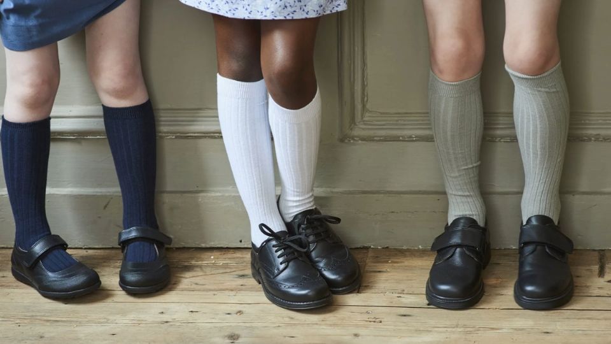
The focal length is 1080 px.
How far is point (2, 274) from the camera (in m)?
1.598
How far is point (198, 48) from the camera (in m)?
1.570
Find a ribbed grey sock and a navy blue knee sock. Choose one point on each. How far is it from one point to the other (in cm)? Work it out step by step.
Ribbed grey sock: pixel (541, 138), depth ≈ 146.4 cm
Navy blue knee sock: pixel (135, 171), depth ≈ 156.0 cm
Offset in the image plane ≈ 56.9 cm
Depth offset = 156.0 - 146.4 = 9.6 cm
Straight-line distance = √(offset in the image plane² + depth offset²) = √(56.9² + 9.6²) = 57.7 cm
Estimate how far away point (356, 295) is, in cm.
148.6
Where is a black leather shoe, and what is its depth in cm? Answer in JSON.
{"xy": [543, 265], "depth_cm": 144.7}
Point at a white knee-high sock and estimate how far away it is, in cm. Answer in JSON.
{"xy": [250, 150], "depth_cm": 149.8}
